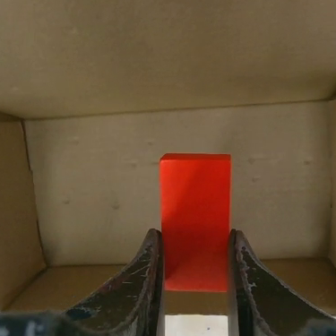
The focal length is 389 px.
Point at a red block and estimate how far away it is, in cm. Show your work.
Position in the image: (195, 196)
Opposite edges: (195, 153), (195, 291)
Apparent span = 291 - 153 = 138 px
Physical span ≈ 4.9 cm
Depth = focal length · physical span / apparent span = 389 · 4.9 / 138 = 13.8 cm
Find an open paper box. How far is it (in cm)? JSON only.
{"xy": [102, 184], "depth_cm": 22.5}
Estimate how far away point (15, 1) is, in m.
0.117
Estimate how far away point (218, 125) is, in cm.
21.5
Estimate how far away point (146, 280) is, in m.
0.094
